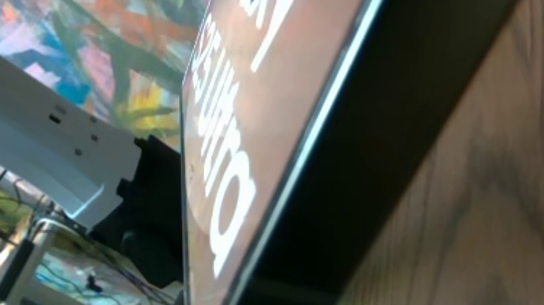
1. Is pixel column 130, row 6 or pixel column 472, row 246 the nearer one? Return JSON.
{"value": "pixel column 472, row 246"}
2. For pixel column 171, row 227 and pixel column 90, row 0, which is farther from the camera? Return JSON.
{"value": "pixel column 90, row 0"}
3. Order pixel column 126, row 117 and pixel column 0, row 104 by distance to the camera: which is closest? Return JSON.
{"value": "pixel column 0, row 104"}
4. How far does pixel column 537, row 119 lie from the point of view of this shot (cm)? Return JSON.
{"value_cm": 31.0}
